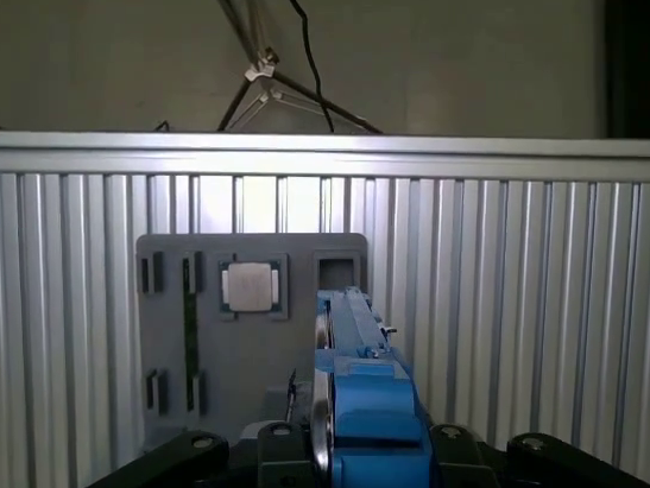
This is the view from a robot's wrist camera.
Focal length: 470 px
<question>How far from the camera would you say the hard disk @ (358, 323) is, in m? Reply in plain English.</question>
<answer>Seen from the camera, the hard disk @ (358, 323) lies at a depth of 0.175 metres.</answer>
<question>The grey fixture tray @ (166, 323) or the spot at (449, 42): which one is nearer the camera? Reply in plain English.</question>
<answer>Between the grey fixture tray @ (166, 323) and the spot at (449, 42), the one that comes first in depth is the grey fixture tray @ (166, 323).</answer>
<question>distance from camera to the spot at (338, 226), in m? Reply in plain English.</question>
<answer>The distance between the lens and the spot at (338, 226) is 0.422 metres.</answer>
<question>Does the gap between the lens and the spot at (556, 21) exceed 0.56 metres? True or false?</question>
<answer>true</answer>
